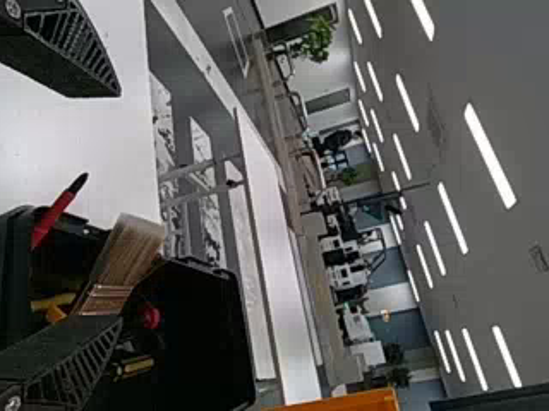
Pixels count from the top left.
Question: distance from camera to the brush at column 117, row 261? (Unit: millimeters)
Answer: 291mm

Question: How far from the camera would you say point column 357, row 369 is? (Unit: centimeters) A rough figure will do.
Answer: 612cm

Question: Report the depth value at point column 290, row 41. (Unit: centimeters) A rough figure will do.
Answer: 838cm

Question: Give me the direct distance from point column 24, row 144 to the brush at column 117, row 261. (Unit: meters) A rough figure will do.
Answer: 0.23m

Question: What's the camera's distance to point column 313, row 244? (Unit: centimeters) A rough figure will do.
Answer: 739cm

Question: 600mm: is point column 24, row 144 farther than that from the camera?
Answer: no

